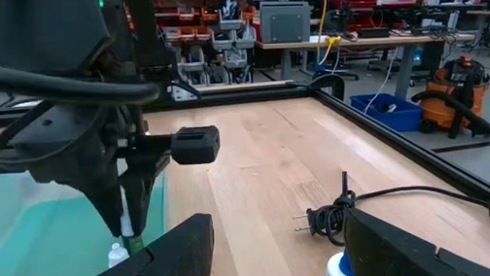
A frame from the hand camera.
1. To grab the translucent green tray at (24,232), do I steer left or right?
The answer is left.
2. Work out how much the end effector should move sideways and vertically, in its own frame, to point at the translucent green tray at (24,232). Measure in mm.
It's 265 millimeters to the left and 137 millimeters down in the gripper's frame.
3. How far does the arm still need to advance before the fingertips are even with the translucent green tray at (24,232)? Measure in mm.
About 206 millimeters, forward only.
